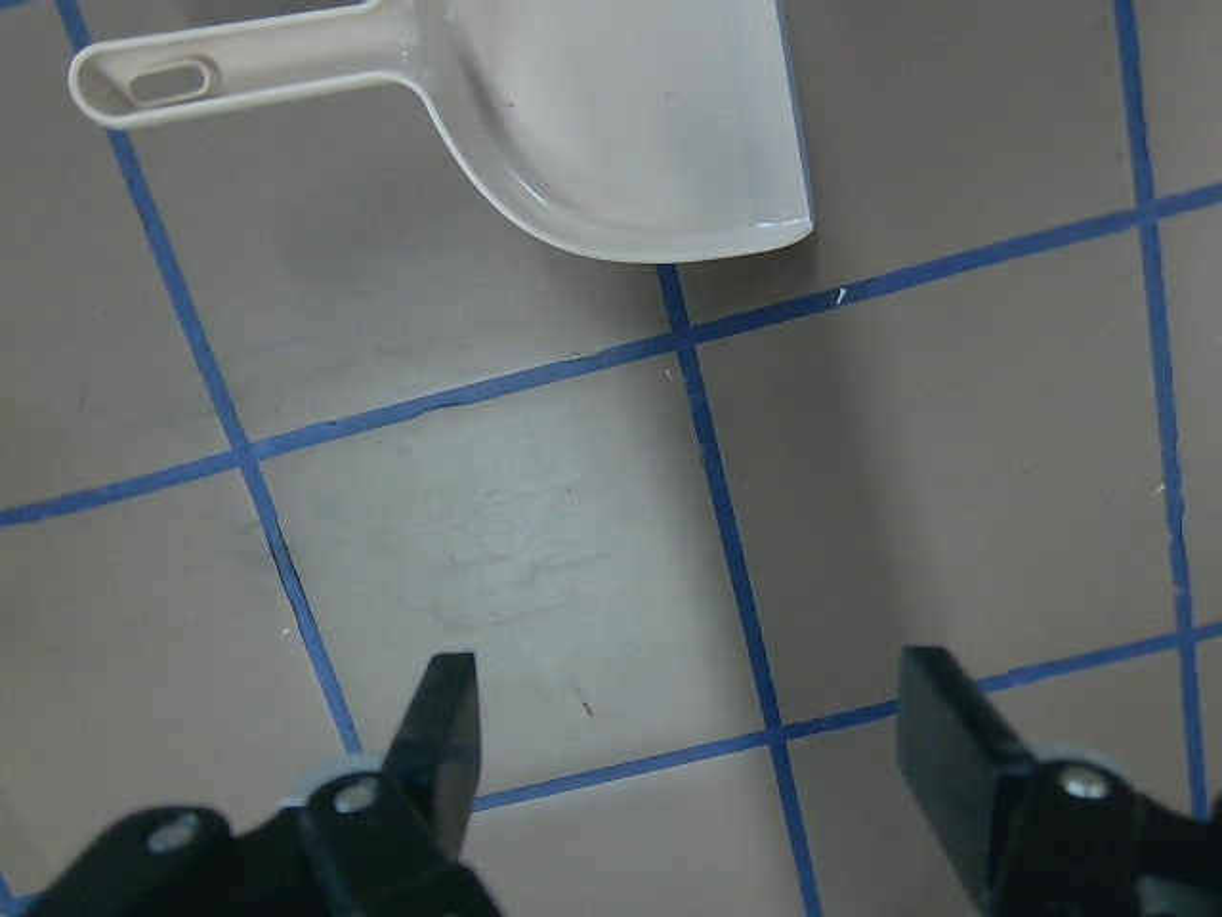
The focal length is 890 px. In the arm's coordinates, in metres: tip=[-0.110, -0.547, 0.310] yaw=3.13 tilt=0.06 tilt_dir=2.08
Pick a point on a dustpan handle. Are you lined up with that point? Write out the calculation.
Dustpan handle: pixel (260, 62)
Spot straight below the gripper: (643, 375)
Offset right in the image ≈ -0.150 m
Offset up in the image ≈ 0.140 m
Image right, in the arm's axes = (cos(yaw), sin(yaw)) = (cos(3.13), sin(3.13)) = (-1.000, 0.012)
Image up, in the arm's axes = (-sin(yaw), cos(yaw)) = (-0.012, -1.000)
Move = offset right * image right + offset up * image up = -0.150 * (-1.000, 0.012) + 0.140 * (-0.012, -1.000) = (0.148, -0.142) m
Target = tip + move = (-0.110, -0.547) + (0.148, -0.142) = (0.038, -0.689) m
Distance to move = sqrt(0.148^2 + (-0.142)^2) = 0.205 m
Lined up (within 0.02 m)? 0.205 >= 0.02, so no
